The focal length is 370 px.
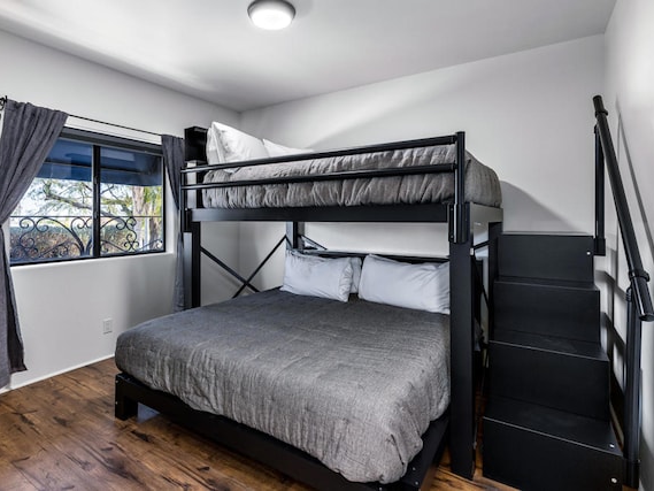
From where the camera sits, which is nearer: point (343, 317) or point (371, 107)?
point (343, 317)

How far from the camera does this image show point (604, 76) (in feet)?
8.12

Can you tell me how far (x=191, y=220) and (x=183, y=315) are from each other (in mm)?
718

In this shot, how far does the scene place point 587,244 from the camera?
6.66ft

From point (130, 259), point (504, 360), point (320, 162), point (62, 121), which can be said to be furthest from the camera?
point (130, 259)

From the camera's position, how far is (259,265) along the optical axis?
4.23 metres

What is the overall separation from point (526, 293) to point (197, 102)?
348 cm

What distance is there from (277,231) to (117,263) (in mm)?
1562

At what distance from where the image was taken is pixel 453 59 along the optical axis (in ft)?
9.48

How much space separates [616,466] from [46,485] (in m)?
2.39

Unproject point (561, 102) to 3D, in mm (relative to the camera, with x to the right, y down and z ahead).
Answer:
(1683, -1022, 2623)

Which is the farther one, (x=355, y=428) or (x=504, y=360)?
(x=504, y=360)

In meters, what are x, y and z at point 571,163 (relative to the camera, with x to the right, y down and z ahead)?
(1.74, -0.58, 2.59)

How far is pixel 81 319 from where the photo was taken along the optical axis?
2.96 metres

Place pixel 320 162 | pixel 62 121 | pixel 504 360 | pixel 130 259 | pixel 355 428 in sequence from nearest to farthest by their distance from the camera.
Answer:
1. pixel 355 428
2. pixel 504 360
3. pixel 320 162
4. pixel 62 121
5. pixel 130 259

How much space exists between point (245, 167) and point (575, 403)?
2251 millimetres

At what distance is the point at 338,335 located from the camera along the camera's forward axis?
2.06 m

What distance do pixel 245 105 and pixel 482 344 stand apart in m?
3.38

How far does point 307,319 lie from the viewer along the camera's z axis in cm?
237

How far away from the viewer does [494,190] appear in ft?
7.76

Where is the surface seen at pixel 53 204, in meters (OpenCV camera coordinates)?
(-2.12, -0.32, 2.86)

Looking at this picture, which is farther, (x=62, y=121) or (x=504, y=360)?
(x=62, y=121)

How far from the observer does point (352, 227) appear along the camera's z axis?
3558 millimetres
